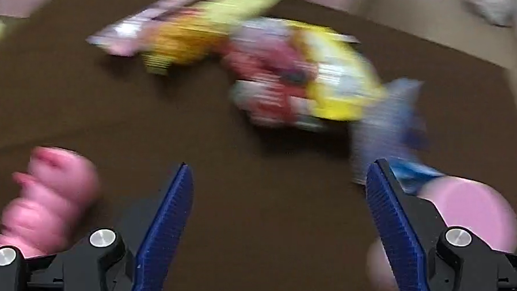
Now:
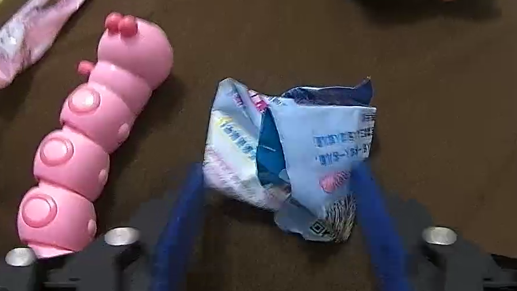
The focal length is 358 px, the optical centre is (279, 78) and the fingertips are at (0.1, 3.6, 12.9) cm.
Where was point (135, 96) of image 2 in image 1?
[70, 216]
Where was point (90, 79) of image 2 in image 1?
[27, 196]
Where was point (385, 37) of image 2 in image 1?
[272, 167]
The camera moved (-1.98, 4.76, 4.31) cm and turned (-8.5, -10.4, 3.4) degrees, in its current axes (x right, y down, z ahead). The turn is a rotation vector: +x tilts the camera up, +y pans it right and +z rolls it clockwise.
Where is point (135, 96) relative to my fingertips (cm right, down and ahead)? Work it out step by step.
Same point in image 1: (70, 216)
Lens distortion: too large to triangulate
Depth by eye: about 14.5 cm
Right of the camera: about -6.2 cm
Down from the camera: about 0.8 cm
From the fingertips = (right, down, depth) - fingertips = (-6.2, 0.8, 14.5) - (0.1, 3.6, 12.9) = (-6.3, -2.8, 1.6) cm
Would the fingertips close on that exact spot? no
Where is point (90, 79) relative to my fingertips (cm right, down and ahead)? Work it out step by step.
Same point in image 1: (27, 196)
Lens distortion: too large to triangulate
Depth by eye: about 14.4 cm
Right of the camera: about -8.5 cm
Down from the camera: about 0.1 cm
From the fingertips = (right, down, depth) - fingertips = (-8.5, 0.1, 14.4) - (0.1, 3.6, 12.9) = (-8.6, -3.5, 1.5) cm
Would the fingertips close on that exact spot? no
